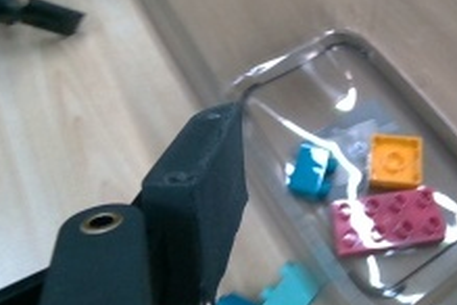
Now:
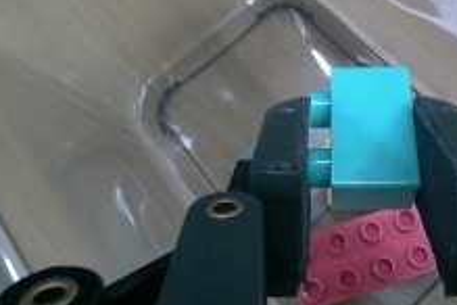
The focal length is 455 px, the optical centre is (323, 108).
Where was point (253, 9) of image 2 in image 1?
[322, 42]
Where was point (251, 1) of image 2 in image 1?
[322, 36]
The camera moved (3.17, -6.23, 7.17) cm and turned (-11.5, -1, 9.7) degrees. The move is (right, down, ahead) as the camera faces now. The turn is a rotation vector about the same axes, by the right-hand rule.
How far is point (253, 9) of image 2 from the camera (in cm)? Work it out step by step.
In image 1: (322, 42)
Lens distortion: small
Without the rotation = (322, 42) rotated by (11.5, 1, -9.7) degrees = (310, -54)
Shift in y = -54 - 9 = -63 px
Pixels from centre = -54 - 108 = -162 px
Depth = (focal length * move down - pixels from centre * move ahead) / shift = (455 * (-6.23) - (-162) * 7.17) / (-63) = (-2834.65 - (-1161.54)) / (-63) = -1673.11 / (-63) = 26.6 cm
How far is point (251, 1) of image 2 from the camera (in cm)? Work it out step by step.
In image 1: (322, 36)
Lens distortion: small
Without the rotation = (322, 36) rotated by (11.5, 1, -9.7) degrees = (309, -61)
Shift in y = -61 - 1 = -62 px
Pixels from centre = -61 - 108 = -169 px
Depth = (focal length * move down - pixels from centre * move ahead) / shift = (455 * (-6.23) - (-169) * 7.17) / (-62) = (-2834.65 - (-1211.73)) / (-62) = -1622.92 / (-62) = 26.2 cm
